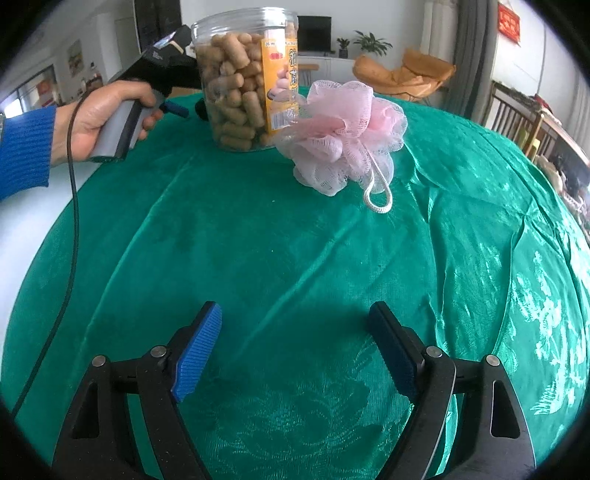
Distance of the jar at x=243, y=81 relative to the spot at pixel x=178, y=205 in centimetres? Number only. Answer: 12.9
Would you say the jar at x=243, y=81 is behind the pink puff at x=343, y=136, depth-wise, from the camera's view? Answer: yes
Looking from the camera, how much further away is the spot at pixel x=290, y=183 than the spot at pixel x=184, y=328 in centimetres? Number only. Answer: 10.2
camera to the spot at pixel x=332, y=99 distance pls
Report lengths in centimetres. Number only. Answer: 13.2
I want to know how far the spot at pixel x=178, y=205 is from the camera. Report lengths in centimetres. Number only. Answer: 17.4
